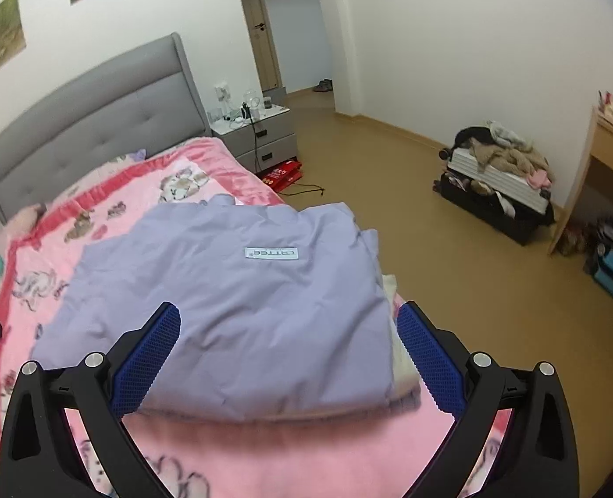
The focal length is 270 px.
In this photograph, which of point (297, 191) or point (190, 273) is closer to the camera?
point (190, 273)

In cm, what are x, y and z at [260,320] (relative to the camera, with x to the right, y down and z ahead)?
(-4.4, 7.0, 25.3)

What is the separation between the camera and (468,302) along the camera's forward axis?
0.938 meters

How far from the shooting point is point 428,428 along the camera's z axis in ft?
0.979

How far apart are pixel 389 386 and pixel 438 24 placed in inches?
76.64

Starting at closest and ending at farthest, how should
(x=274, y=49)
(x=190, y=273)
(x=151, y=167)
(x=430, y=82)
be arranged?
(x=190, y=273)
(x=151, y=167)
(x=430, y=82)
(x=274, y=49)

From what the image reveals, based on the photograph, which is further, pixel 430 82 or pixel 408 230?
pixel 430 82

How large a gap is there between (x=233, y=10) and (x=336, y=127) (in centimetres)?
138.7

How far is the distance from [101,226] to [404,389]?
1.046 meters

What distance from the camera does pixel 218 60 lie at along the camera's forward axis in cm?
139.8

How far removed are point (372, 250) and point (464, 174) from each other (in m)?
1.190

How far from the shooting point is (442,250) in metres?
1.146

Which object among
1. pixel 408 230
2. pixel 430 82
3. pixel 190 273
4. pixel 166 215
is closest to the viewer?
pixel 190 273

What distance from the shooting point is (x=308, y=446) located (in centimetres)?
30.8

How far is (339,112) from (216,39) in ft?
4.921

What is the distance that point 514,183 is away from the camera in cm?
94.6

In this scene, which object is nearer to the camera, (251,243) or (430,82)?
(251,243)

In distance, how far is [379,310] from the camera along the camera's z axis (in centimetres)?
26.9

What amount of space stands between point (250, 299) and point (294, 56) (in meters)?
3.819

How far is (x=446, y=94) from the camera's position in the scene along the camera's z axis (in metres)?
1.434

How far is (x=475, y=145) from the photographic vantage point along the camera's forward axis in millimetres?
1074

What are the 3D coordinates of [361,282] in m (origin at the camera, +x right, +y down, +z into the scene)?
(0.059, 0.036, 0.281)

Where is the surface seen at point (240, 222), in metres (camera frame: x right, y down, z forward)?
(-0.082, -0.034, 0.331)
